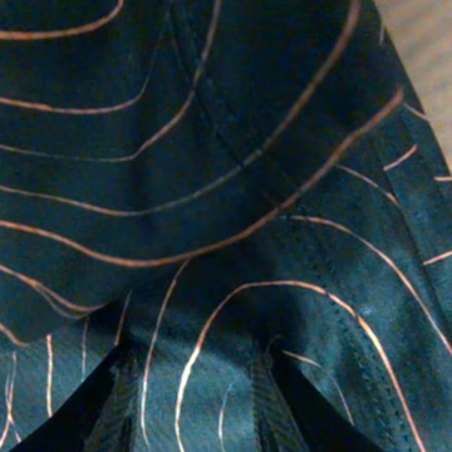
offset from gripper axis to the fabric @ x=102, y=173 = Left by 0.018 m / up by 0.045 m.
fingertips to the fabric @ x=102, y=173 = 0.050 m.
